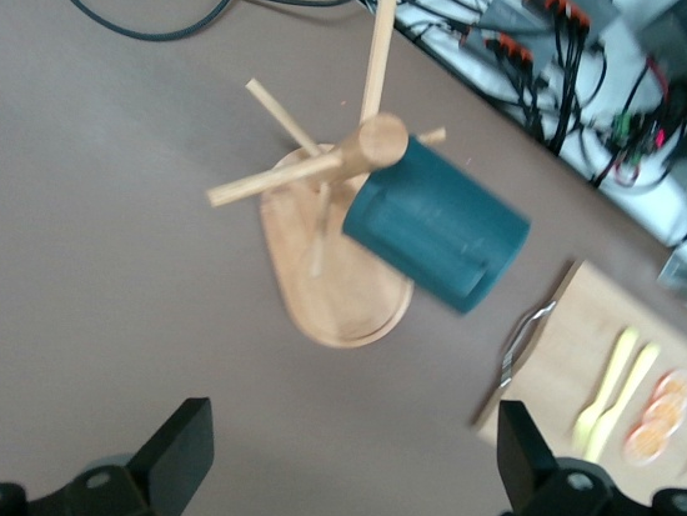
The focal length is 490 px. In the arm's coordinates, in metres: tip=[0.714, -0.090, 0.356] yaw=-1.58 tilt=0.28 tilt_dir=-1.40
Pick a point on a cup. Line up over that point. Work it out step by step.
Cup: pixel (437, 236)
Going straight down, the gripper lands at: (284, 294)
Error right in the image: about 0.069 m
Error up in the image: about 0.063 m
Image right, in the arm's axes = (cos(yaw), sin(yaw)) = (cos(-1.58), sin(-1.58)) = (-0.009, -1.000)
Image up, in the arm's axes = (-sin(yaw), cos(yaw)) = (1.000, -0.009)
Move = error right * image right + error up * image up = 0.069 * (-0.009, -1.000) + 0.063 * (1.000, -0.009) = (0.062, -0.070) m
Goal = tip + move = (0.714, -0.090) + (0.062, -0.070) = (0.776, -0.160) m
Distance to move = sqrt(0.062^2 + (-0.070)^2) = 0.094 m
Lined up already (within 0.02 m)? 0.094 >= 0.02, so no
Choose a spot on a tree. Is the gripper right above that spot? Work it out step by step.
Tree: pixel (337, 284)
Going straight down, the gripper lands at: (284, 294)
Error right in the image: about 0.055 m
Error up in the image: about 0.009 m
Image right, in the arm's axes = (cos(yaw), sin(yaw)) = (cos(-1.58), sin(-1.58)) = (-0.009, -1.000)
Image up, in the arm's axes = (-sin(yaw), cos(yaw)) = (1.000, -0.009)
Move = error right * image right + error up * image up = 0.055 * (-0.009, -1.000) + 0.009 * (1.000, -0.009) = (0.009, -0.055) m
Goal = tip + move = (0.714, -0.090) + (0.009, -0.055) = (0.723, -0.145) m
Distance to move = sqrt(0.009^2 + (-0.055)^2) = 0.056 m
Lined up (within 0.02 m)? 0.056 >= 0.02, so no
